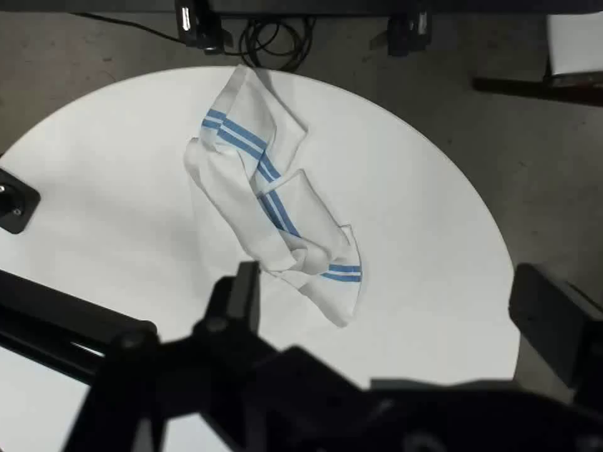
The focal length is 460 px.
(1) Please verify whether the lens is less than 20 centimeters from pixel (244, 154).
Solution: no
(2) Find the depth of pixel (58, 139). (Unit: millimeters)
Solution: 628
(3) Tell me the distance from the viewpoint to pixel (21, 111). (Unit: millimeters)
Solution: 1370
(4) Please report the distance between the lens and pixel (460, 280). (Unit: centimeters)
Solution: 68.1
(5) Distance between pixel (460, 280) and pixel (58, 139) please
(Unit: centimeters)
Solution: 60.4
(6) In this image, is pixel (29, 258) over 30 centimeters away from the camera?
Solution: yes
